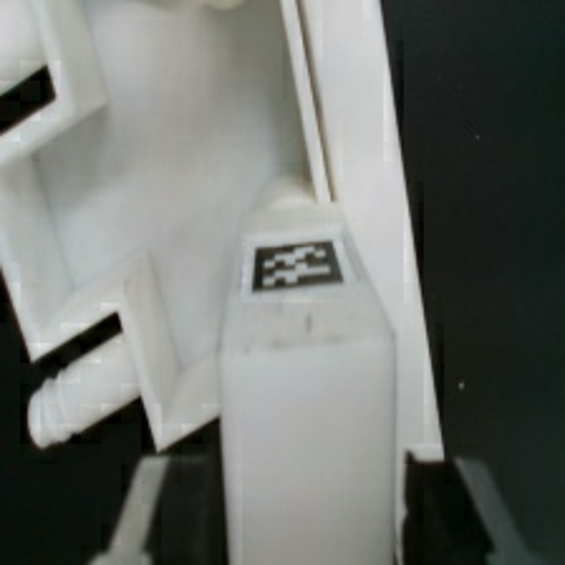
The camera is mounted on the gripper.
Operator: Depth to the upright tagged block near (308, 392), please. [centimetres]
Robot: around 6.9 centimetres
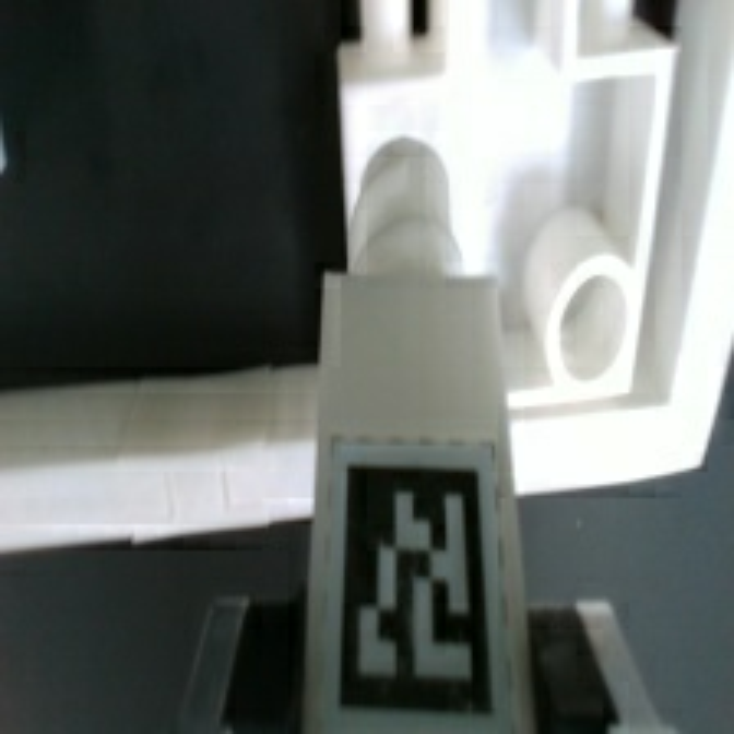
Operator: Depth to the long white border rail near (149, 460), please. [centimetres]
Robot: around 18.3 centimetres
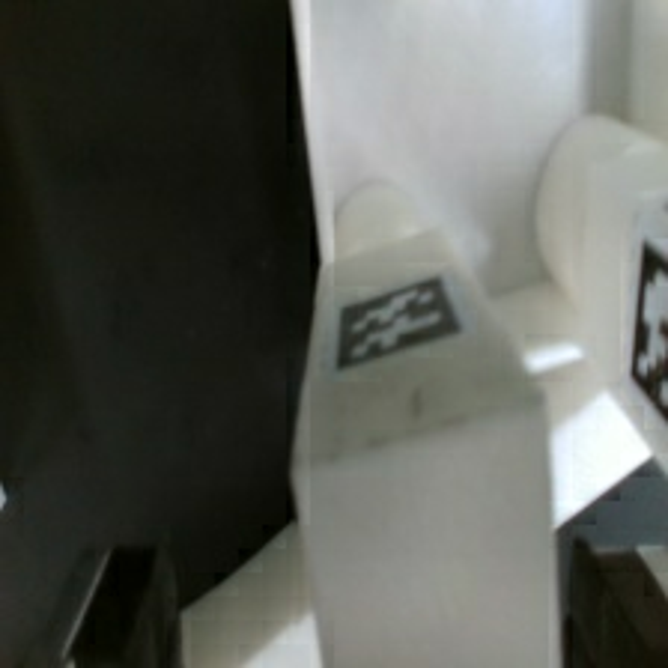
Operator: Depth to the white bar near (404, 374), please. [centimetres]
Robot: around 6.9 centimetres
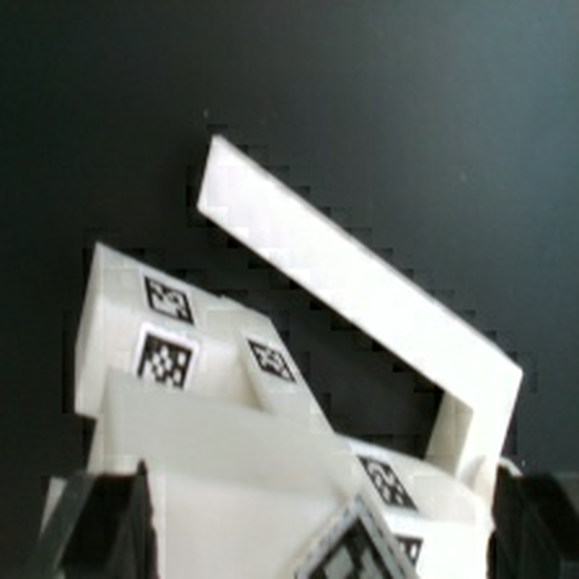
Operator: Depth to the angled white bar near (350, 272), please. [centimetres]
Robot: around 19.5 centimetres
